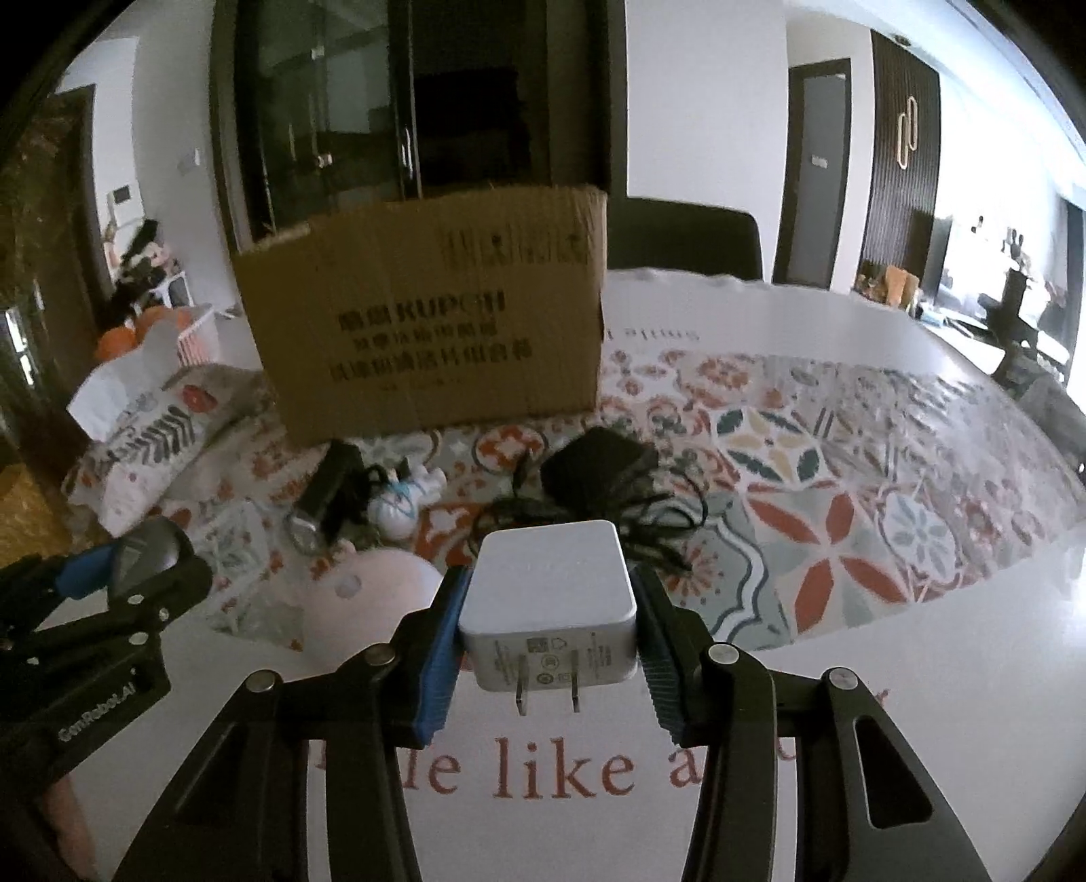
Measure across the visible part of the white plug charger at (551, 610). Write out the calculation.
Physical span ≈ 4.3 cm
Endpoints: (460, 637), (632, 588)
Span in pixels = √((632 − 460)² + (637 − 588)²) = 179 px
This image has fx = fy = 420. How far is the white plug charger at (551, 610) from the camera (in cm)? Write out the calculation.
Depth = focal length × physical span ÷ span in pixels = 420 × 4.3 ÷ 179 = 10.1 cm
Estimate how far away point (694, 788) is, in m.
0.12
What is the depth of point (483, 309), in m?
0.23
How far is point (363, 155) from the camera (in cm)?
109.8
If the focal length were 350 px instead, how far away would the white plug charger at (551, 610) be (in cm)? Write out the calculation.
Depth = focal length × physical span ÷ span in pixels = 350 × 4.3 ÷ 179 = 8.4 cm
